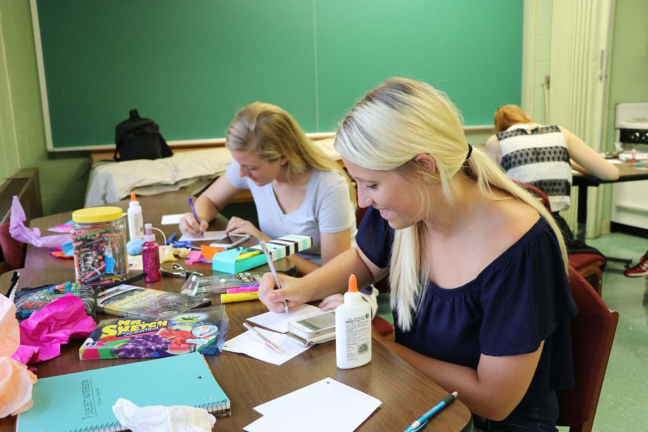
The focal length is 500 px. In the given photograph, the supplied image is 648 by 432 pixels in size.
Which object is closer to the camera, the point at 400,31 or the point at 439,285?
the point at 439,285

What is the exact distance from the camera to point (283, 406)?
2.64 feet

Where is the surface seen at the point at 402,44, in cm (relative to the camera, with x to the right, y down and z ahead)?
(73, -160, 470)

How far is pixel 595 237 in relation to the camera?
4.63 meters

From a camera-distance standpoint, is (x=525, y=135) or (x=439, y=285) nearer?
(x=439, y=285)

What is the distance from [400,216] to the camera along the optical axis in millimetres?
1060

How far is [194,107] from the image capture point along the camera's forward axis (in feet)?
13.5

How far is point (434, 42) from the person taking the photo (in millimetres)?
4816

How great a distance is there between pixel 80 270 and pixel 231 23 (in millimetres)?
3246

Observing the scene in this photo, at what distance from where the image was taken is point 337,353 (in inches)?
35.9

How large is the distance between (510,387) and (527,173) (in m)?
2.20

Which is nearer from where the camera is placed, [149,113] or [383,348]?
[383,348]

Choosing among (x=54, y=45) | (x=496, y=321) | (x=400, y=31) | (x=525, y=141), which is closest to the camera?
(x=496, y=321)

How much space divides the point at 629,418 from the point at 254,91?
11.4ft

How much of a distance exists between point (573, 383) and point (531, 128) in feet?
7.23

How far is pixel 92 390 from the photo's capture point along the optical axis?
83 cm

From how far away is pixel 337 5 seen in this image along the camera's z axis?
4406 millimetres

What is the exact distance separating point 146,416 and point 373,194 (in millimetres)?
592

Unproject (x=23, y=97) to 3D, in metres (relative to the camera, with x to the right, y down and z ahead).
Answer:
(-2.05, -0.80, 3.42)

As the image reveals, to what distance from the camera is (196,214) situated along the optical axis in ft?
6.75

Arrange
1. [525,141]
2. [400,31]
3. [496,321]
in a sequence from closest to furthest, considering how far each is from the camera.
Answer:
1. [496,321]
2. [525,141]
3. [400,31]

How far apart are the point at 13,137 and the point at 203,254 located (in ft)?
7.59

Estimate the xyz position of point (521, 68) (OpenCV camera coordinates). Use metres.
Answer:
(2.02, -1.51, 5.12)
